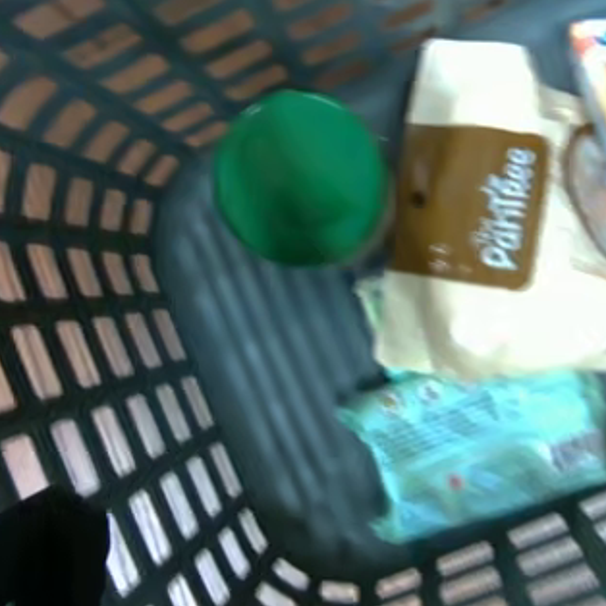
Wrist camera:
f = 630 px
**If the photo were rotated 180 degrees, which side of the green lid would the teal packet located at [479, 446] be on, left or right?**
Left.

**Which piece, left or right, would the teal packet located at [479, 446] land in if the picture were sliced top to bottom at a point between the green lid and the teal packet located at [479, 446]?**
Right.

